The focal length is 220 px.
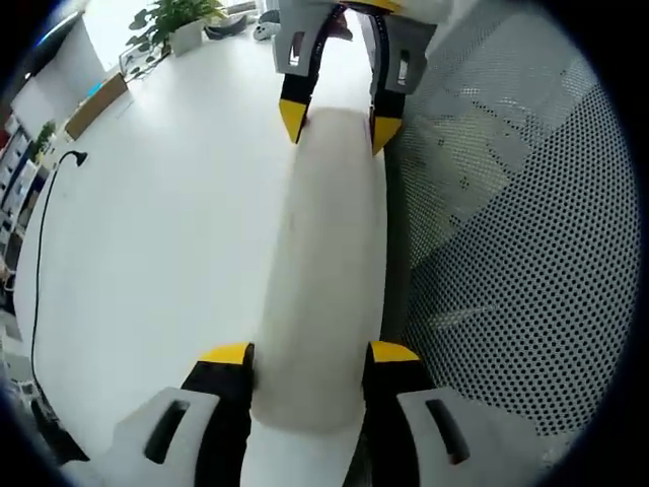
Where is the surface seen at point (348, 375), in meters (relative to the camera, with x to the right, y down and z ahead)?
(0.015, 0.060, 0.084)

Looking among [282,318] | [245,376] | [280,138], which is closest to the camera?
[245,376]

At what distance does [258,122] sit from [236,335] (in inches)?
8.09

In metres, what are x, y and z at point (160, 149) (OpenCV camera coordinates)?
(-0.194, -0.119, 0.196)

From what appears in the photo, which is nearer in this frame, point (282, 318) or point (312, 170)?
point (282, 318)

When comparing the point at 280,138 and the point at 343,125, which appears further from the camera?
the point at 280,138

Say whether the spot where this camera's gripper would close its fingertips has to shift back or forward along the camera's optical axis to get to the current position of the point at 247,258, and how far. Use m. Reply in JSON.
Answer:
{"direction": "forward", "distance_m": 0.019}

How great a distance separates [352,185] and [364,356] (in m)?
0.097

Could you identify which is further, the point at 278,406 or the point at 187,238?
the point at 187,238

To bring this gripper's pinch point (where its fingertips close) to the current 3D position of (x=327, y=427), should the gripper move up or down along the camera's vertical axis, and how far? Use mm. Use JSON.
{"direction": "down", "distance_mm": 34}

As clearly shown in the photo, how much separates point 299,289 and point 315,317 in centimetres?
1.5

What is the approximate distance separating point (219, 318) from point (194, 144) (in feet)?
0.614

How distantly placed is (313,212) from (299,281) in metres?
0.039

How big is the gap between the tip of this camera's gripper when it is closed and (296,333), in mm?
36

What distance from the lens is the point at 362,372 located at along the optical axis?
0.286 ft

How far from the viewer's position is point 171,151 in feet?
0.628

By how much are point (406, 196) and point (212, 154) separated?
7.37 inches

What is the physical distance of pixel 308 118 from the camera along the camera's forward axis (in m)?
0.159

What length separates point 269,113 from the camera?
0.673 ft

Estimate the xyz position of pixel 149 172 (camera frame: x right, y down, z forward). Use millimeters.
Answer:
(-192, -83, 181)

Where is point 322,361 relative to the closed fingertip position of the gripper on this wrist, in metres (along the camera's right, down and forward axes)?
(0.006, 0.001, -0.039)

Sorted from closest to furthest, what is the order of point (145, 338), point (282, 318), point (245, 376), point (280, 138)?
point (245, 376) → point (282, 318) → point (145, 338) → point (280, 138)

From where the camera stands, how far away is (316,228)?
0.371ft

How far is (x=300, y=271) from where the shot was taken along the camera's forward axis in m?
0.104

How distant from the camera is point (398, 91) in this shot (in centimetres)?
11.4

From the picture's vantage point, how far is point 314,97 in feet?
0.709

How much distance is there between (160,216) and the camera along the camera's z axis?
15.8cm
